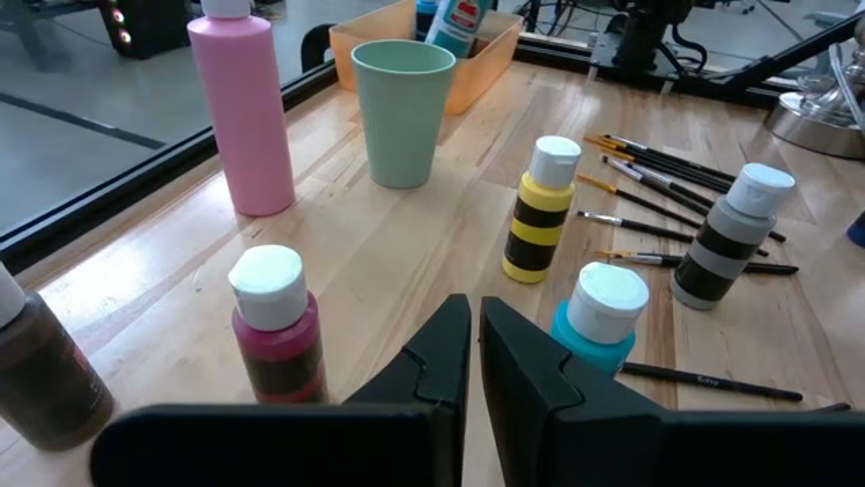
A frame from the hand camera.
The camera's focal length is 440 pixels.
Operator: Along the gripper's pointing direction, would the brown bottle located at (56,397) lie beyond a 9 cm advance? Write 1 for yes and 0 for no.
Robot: 0
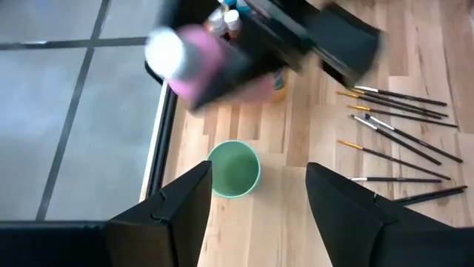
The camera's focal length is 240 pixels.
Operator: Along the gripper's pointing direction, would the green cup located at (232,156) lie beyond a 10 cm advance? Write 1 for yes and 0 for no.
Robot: 1
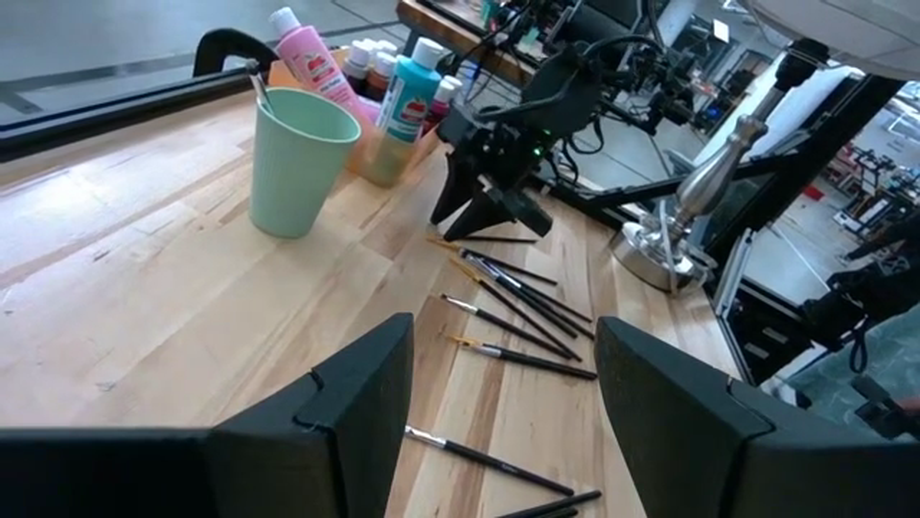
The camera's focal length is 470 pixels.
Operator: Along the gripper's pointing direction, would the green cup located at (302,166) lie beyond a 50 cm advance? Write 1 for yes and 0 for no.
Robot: 0
